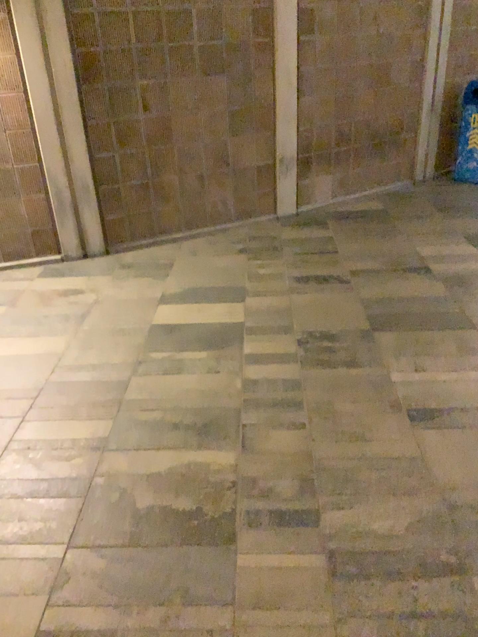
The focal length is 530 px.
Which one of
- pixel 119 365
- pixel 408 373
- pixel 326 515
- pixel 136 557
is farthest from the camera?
pixel 119 365

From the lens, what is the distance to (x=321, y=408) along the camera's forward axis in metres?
2.54

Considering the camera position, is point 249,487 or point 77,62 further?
point 77,62

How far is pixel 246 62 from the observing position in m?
4.52

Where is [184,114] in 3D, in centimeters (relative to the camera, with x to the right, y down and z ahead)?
(-45, -165, 445)

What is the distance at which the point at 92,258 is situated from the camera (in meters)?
4.48

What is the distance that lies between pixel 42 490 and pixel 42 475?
92mm

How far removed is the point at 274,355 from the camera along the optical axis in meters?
2.98

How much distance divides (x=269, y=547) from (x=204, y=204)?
3.55 meters

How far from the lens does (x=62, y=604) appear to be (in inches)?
66.7

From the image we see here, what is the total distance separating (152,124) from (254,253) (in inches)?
53.1

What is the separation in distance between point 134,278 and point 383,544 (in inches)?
110

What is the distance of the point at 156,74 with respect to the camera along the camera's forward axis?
4219mm

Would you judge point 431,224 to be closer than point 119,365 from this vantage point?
No

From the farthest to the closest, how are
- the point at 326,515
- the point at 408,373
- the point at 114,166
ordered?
the point at 114,166 > the point at 408,373 > the point at 326,515

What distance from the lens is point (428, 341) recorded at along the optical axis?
3.02 m

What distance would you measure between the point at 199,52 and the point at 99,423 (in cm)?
319

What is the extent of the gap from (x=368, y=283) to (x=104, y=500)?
2415mm

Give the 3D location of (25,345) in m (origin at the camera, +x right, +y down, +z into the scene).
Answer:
(-1.29, 0.21, 3.21)

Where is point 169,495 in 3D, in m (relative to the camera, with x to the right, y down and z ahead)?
(-0.27, 0.72, 2.09)

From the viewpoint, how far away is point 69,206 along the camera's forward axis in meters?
4.34

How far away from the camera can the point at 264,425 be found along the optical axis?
2.44 m

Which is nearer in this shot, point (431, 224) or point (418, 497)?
point (418, 497)
